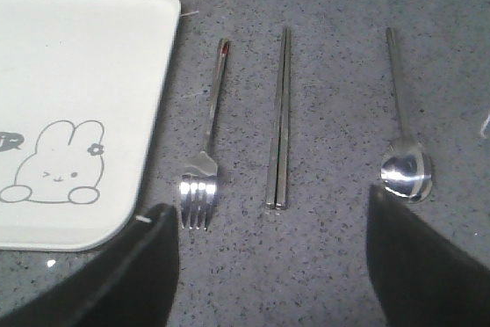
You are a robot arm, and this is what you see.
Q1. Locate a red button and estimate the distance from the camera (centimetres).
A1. red button not found

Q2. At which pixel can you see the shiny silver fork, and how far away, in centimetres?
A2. (204, 145), 33 centimetres

